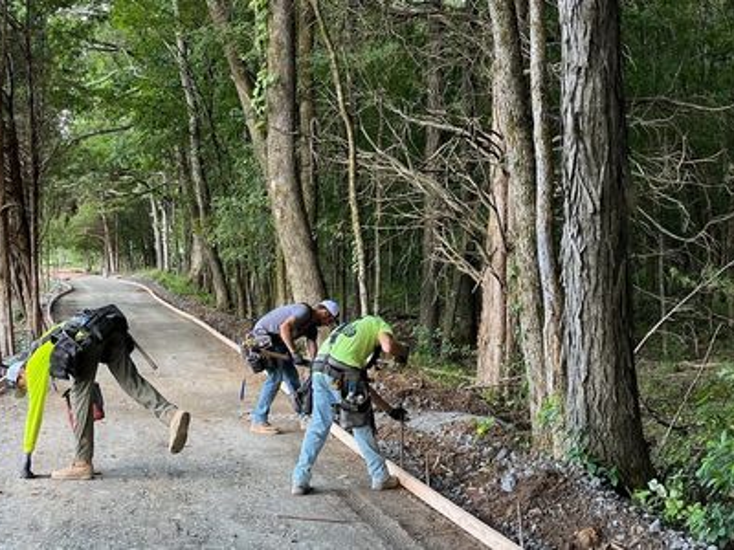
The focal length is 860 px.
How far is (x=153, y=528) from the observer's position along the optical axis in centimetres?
616

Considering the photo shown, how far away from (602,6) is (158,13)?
16402mm

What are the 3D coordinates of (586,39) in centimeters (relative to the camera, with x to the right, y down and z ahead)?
(160, -172, 629)

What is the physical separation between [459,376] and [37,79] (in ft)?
40.1

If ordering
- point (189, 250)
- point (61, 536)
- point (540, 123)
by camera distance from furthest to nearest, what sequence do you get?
point (189, 250)
point (540, 123)
point (61, 536)

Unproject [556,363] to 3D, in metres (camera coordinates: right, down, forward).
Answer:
(1.56, 0.73, 7.11)

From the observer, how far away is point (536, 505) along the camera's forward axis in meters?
6.37

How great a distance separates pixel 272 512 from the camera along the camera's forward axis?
6.56 m

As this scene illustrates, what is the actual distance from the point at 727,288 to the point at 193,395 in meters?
7.65

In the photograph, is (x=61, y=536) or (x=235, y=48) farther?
(x=235, y=48)

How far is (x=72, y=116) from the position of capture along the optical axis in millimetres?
24556

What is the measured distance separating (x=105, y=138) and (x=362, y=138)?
1601cm

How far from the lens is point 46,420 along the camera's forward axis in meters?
9.92

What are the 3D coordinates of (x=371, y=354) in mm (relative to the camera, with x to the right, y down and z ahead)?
(37, 651, 6999)

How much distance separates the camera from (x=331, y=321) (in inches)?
323

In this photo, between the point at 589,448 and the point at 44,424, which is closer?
the point at 589,448

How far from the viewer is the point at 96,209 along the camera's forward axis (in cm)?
4663

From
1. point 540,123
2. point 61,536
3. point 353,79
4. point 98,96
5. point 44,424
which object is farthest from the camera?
point 98,96

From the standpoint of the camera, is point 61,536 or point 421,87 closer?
point 61,536

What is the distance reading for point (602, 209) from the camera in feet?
20.8

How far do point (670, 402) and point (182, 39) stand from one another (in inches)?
603

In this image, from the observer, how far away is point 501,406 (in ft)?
35.1

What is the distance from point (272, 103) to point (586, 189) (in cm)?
763
